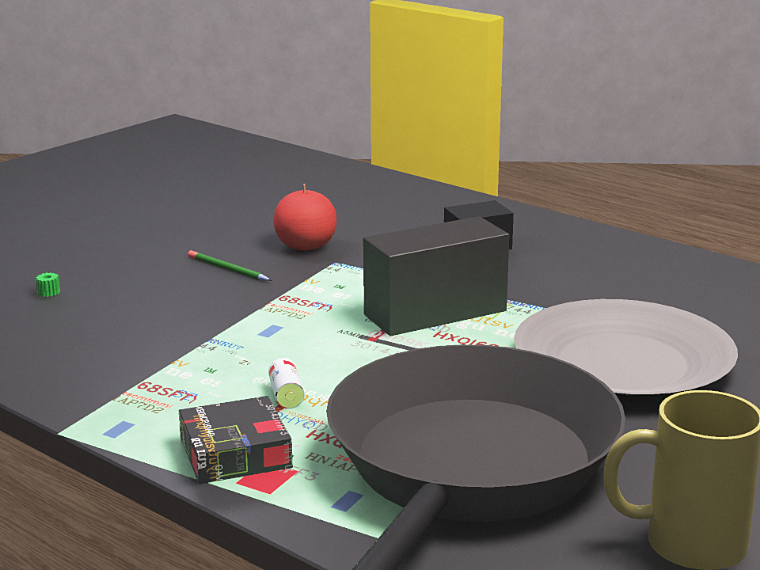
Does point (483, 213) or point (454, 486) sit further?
point (483, 213)

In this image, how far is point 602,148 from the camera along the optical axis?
174.05 inches

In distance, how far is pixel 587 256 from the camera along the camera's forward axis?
4.926ft

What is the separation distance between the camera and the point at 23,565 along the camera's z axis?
7.658 feet

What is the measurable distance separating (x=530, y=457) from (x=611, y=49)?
3.390 metres

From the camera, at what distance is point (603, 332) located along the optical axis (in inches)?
51.25

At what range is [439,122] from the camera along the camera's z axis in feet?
8.216

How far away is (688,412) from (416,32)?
161.1cm

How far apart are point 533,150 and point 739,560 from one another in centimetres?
355.3

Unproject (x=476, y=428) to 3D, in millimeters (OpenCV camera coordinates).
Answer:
(82, 122, 1128)

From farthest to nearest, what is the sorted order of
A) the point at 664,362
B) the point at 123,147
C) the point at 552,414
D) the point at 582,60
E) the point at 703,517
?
the point at 582,60, the point at 123,147, the point at 664,362, the point at 552,414, the point at 703,517

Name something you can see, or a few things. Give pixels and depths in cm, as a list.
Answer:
- plate (632, 344): 127.8 cm

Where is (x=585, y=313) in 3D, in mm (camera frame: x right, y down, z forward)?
(203, 28, 1317)

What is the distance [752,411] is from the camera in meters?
0.948

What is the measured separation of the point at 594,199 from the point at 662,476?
126.78 inches

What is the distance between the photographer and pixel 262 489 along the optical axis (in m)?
1.048

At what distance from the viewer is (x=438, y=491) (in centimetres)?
96.2

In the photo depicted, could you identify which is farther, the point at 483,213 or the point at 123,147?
the point at 123,147
